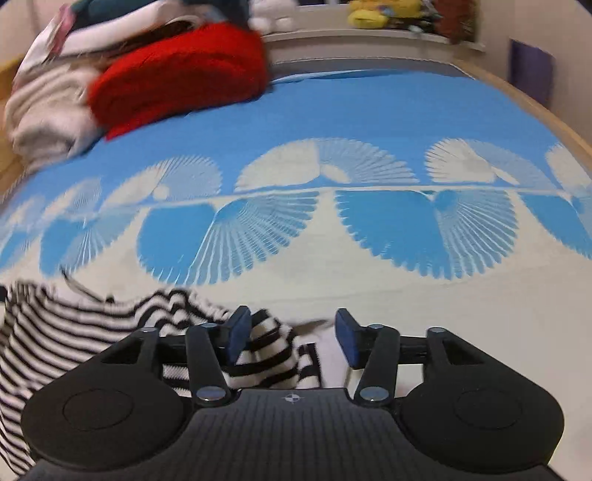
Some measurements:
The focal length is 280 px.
(1) What is the Euclidean distance between point [150, 88] and point [369, 224]? [mm]
Solution: 667
(2) What is the Euclidean distance between the blue-patterned bed near [333, 229] and point [362, 340]? [mm]
Solution: 205
(3) What is the Euclidean distance between point [490, 338] and point [440, 356]? [mm]
Solution: 175
(4) What is the Euclidean distance between point [102, 127] and point [387, 299]? [mm]
Solution: 892
(5) Can you tell how much farther the camera is from the blue-patterned bed near [333, 229] than from point [490, 338]? [mm]
Solution: 105
(6) Does point [102, 127] appear deeper in the image than point [387, 299]?
Solution: Yes.
